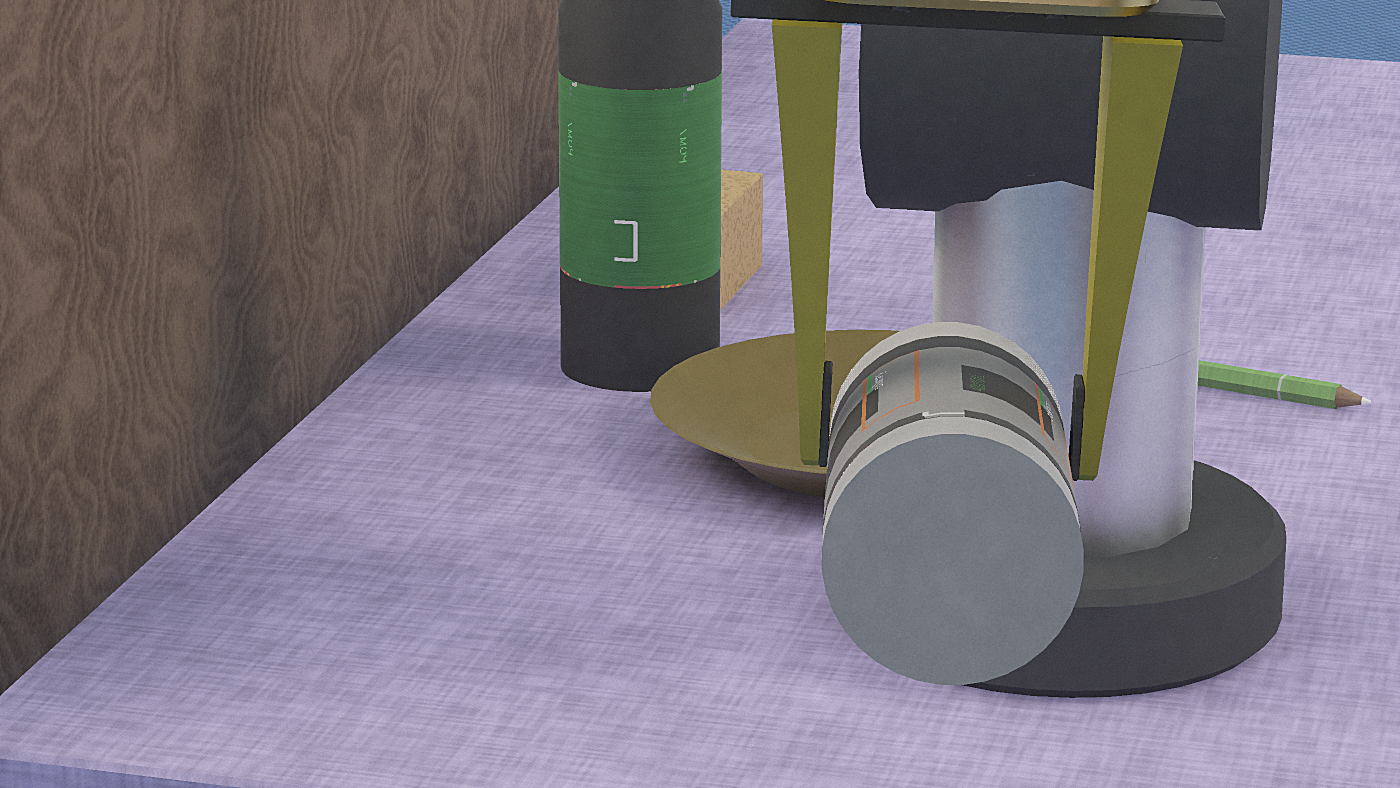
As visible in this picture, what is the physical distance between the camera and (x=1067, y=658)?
1.146m

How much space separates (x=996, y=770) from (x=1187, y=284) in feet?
0.536

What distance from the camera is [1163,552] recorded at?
1172 mm

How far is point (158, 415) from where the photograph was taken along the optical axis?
1402 mm

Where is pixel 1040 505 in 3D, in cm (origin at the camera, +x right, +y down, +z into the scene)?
(7.2, 2.4, 81.5)

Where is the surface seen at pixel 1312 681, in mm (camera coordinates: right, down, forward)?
(186, 87, 1167)

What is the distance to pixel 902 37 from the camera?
111.3cm

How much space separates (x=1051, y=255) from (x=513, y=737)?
0.700 ft

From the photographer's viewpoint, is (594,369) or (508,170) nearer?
(594,369)

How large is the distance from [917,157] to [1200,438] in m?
0.283

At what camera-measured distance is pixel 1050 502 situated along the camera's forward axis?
0.815 meters

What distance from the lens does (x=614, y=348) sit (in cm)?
141.4

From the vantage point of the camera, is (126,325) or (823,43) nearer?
(823,43)

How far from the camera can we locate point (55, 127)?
1291mm

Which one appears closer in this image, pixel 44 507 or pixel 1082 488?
pixel 1082 488

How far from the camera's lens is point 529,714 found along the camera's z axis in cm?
114.1

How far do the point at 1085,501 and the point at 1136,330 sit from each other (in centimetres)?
5.5

